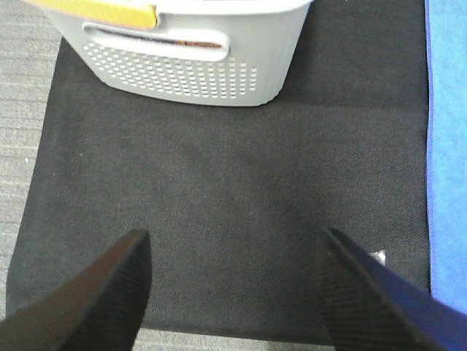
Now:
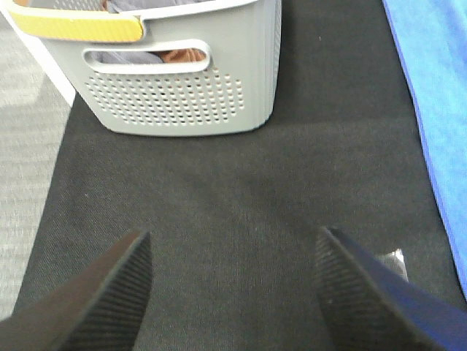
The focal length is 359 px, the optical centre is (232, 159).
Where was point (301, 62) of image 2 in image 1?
[321, 27]
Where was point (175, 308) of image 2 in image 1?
[167, 280]
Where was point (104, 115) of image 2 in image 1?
[101, 72]
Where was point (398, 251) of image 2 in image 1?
[381, 252]
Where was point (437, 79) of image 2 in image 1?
[459, 71]
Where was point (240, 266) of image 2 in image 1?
[231, 248]
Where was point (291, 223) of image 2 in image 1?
[285, 211]
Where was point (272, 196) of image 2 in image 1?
[270, 181]
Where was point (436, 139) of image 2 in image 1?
[442, 141]
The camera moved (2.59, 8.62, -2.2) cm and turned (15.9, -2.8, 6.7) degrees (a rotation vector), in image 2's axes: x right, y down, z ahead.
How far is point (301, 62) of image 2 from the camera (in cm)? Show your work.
Same point in image 1: (321, 27)
Lens distortion: small
Without the rotation = (321, 27) rotated by (-15.9, 2.8, -6.7) degrees = (324, 121)
Parallax in y = 121 - 62 = 59 px
Pixels from centre = 121 - 159 = -38 px
Depth = (focal length * move down - pixels from centre * move ahead) / parallax = (359 * 8.62 - (-38) * (-2.2)) / 59 = (3094.58 - 83.6) / 59 = 3010.98 / 59 = 51.0 cm
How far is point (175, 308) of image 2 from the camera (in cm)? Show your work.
Same point in image 1: (167, 280)
Lens distortion: small
Without the rotation = (167, 280) rotated by (-15.9, 2.8, -6.7) degrees = (200, 412)
Parallax in y = 412 - 308 = 104 px
Pixels from centre = 412 - 159 = 253 px
Depth = (focal length * move down - pixels from centre * move ahead) / parallax = (359 * 8.62 - 253 * (-2.2)) / 104 = (3094.58 - (-556.6)) / 104 = 3651.18 / 104 = 35.1 cm
